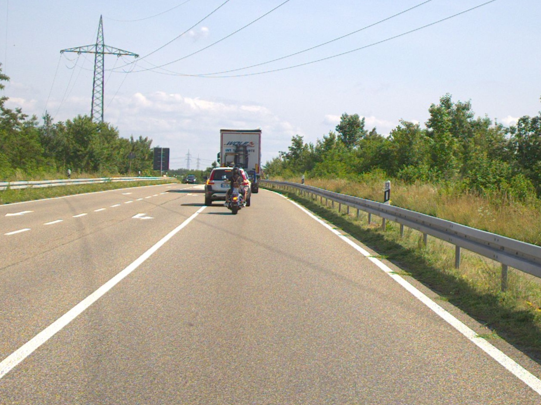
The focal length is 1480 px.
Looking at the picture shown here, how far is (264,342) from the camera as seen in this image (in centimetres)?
1276

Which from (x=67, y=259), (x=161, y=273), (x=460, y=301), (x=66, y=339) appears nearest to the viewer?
(x=66, y=339)

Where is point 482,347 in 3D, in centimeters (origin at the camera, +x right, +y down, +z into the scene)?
(181, 124, 1265)

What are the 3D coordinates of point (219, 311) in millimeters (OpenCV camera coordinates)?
(-528, 1133, 15433)

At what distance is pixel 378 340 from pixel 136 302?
4.06 meters

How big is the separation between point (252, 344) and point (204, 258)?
1176 centimetres

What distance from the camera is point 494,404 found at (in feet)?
31.3

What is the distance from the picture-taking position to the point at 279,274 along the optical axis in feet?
68.4

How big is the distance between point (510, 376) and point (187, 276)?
9.65 meters

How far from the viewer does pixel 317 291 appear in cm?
1806

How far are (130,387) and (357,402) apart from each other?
1546 mm

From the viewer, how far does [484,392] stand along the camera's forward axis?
1018cm

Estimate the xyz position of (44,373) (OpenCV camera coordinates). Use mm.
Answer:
(-1622, 1217, 10632)

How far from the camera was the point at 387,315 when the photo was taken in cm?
1536

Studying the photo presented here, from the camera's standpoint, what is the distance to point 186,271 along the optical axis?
68.7ft

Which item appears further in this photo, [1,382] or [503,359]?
[503,359]

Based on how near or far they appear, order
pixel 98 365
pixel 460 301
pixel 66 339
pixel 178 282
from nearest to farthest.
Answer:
pixel 98 365 → pixel 66 339 → pixel 460 301 → pixel 178 282

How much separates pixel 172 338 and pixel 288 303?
3.57 metres

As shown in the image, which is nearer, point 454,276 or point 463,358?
point 463,358

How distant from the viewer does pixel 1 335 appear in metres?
12.9

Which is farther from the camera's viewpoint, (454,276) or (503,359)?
(454,276)

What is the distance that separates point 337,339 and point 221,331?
113 centimetres

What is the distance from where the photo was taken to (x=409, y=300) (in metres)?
17.1
